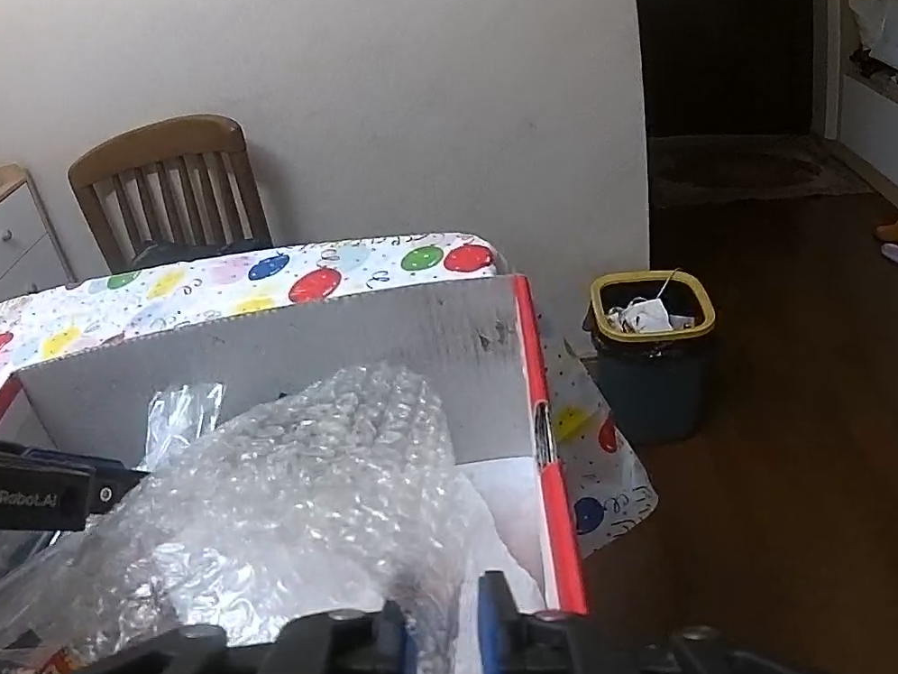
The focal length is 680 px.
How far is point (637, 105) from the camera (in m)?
1.11
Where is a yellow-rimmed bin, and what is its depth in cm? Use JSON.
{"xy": [649, 377], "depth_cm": 122.8}
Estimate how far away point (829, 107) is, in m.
2.27
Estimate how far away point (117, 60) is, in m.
1.04
